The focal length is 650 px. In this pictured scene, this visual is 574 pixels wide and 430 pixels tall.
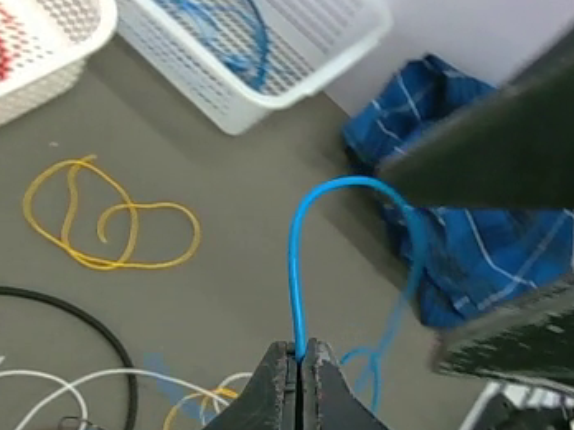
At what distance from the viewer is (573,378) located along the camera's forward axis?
0.149 metres

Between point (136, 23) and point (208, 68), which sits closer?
point (208, 68)

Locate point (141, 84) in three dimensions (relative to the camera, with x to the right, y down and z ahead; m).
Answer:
(-0.156, -0.138, 0.705)

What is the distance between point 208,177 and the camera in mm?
674

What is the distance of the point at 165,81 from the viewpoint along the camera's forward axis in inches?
28.30

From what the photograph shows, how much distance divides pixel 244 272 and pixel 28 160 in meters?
0.226

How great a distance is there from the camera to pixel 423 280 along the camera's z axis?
0.687 meters

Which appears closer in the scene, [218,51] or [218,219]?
[218,219]

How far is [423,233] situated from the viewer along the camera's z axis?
65.7cm

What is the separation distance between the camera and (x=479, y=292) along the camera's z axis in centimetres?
67.9

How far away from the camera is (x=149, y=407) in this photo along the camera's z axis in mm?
523

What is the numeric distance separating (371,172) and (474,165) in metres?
0.547

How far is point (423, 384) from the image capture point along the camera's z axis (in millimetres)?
639

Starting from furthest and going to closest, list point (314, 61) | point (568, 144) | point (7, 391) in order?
point (314, 61), point (7, 391), point (568, 144)

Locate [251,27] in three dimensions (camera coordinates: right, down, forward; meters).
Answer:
(-0.043, -0.229, 0.815)

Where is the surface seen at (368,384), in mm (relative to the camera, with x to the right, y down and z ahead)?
(80, 166, 617)

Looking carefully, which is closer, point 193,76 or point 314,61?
point 193,76

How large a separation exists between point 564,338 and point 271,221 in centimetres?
54.0

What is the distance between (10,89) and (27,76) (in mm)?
21

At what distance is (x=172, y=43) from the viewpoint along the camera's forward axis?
2.125 ft

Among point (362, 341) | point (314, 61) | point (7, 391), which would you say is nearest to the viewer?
point (7, 391)

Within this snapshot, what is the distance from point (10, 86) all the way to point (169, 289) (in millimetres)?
214

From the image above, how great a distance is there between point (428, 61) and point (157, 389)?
0.431 m
